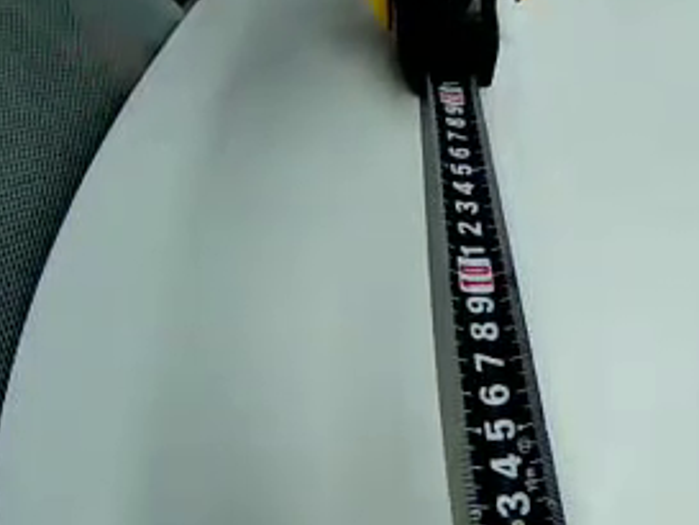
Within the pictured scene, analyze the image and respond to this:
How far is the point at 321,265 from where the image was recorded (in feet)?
0.631

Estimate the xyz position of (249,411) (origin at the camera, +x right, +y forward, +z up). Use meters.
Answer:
(-0.033, 0.164, -0.044)

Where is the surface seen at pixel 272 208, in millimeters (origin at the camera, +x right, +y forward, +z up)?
(-32, 218, 22)

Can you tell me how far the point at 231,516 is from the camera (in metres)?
0.145

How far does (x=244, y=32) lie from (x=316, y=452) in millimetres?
295

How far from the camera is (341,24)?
12.37 inches

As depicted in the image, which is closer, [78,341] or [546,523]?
[546,523]

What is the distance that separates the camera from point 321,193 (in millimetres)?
216

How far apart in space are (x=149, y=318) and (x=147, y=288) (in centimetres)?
1.6

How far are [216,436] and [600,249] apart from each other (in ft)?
0.457

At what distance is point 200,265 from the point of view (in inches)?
8.28

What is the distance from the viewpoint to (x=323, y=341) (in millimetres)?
172

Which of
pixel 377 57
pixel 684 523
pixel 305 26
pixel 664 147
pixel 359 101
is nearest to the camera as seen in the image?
pixel 684 523

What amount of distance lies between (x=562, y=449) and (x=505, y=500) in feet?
0.085

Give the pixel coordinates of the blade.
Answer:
[485,331]

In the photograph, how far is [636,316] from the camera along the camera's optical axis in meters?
0.148

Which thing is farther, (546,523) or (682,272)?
(682,272)

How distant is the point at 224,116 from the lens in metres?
0.276
